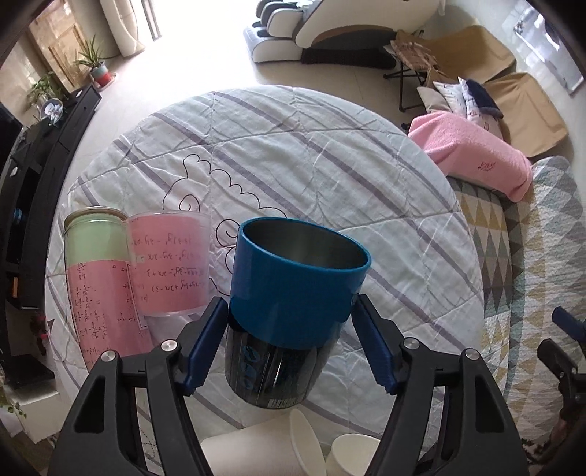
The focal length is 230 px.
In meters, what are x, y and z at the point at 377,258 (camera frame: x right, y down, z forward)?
(0.083, 0.016, 0.196)

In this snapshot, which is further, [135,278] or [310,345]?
[135,278]

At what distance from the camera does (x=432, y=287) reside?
0.633 feet

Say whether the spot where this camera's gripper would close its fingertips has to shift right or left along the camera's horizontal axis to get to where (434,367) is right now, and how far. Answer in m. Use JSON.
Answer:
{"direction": "right", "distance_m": 0.051}

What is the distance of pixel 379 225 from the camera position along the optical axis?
0.203 m

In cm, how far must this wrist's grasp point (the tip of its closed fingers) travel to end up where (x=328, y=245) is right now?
4.0

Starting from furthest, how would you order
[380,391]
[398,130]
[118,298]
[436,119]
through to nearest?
[436,119]
[398,130]
[380,391]
[118,298]

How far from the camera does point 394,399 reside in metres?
0.164

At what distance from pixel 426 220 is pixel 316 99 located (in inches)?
7.50

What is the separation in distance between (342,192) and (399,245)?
7.7 cm

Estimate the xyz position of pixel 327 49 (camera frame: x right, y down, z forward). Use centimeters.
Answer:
(26.8, -130.0, 110.0)

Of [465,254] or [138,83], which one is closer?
[465,254]

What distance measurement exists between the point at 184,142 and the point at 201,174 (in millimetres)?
50

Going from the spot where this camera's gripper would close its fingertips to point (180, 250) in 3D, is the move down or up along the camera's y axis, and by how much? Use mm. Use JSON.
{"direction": "up", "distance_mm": 28}

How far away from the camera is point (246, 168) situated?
205mm

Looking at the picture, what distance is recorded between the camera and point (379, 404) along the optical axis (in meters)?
0.163

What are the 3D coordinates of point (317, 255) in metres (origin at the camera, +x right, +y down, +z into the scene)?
(0.018, 0.008, 0.135)

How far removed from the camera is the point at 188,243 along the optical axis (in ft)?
0.466

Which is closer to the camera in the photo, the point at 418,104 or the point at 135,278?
the point at 135,278

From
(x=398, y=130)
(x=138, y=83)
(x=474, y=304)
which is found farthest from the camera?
(x=138, y=83)

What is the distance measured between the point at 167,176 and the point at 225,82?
1382 mm

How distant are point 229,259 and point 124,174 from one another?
158 millimetres

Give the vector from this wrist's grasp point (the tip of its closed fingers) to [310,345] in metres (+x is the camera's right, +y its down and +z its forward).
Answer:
(0.011, 0.015, -0.033)

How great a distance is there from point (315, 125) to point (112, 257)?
23.1 centimetres

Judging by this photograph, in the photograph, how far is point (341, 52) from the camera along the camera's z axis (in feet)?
3.706

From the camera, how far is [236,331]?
0.347 ft

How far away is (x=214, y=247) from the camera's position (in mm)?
188
